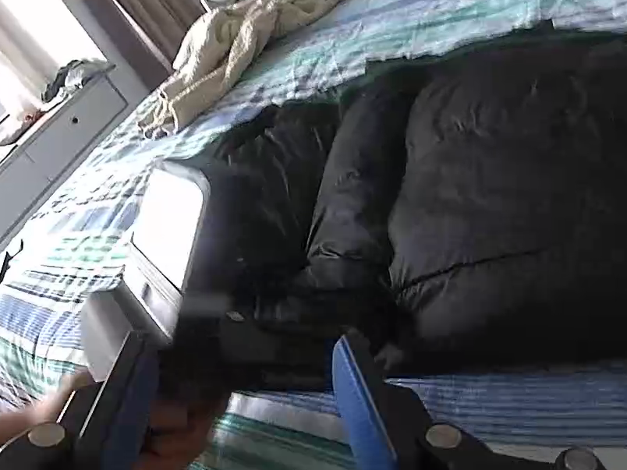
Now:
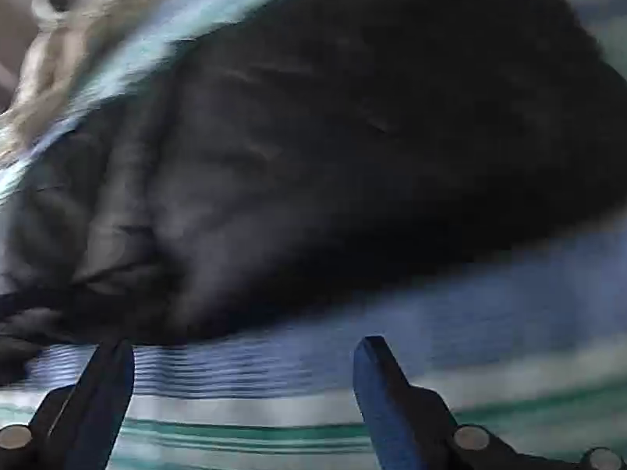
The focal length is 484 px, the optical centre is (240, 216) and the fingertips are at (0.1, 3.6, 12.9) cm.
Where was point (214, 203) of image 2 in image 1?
[441, 253]
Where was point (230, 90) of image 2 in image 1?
[456, 134]
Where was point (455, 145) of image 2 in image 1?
out of view
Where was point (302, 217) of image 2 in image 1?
[529, 287]
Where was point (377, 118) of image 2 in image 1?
[603, 206]
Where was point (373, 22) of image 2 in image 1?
[597, 102]
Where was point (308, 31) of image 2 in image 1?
[535, 95]
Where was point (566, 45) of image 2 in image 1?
out of view
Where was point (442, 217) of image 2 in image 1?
out of view
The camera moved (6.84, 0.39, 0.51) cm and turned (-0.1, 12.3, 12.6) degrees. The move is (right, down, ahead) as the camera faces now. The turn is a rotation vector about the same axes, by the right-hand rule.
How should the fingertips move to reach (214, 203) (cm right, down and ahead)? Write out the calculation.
Match in image 1: (441, 253)
Lens distortion: too large to triangulate
Depth: about 25.9 cm
Right of the camera = (x - centre x) * depth / focal length = (214 - 240) * 25.9 / 484 = -1.4 cm
Down from the camera = (y - centre y) * depth / focal length = (203 - 216) * 25.9 / 484 = -0.7 cm
From the fingertips = (right, down, depth) - fingertips = (-1.4, -0.7, 25.9) - (0.1, 3.6, 12.9) = (-1.5, -4.3, 13.0) cm
Between the fingers? no
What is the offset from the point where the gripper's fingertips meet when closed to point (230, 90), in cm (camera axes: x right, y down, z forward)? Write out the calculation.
Match in image 1: (456, 134)
Lens distortion: too large to triangulate
Depth: about 31.3 cm
Right of the camera: about -0.6 cm
Down from the camera: about -8.3 cm
From the fingertips = (right, down, depth) - fingertips = (-0.6, -8.3, 31.3) - (0.1, 3.6, 12.9) = (-0.7, -11.9, 18.4) cm
Between the fingers? no
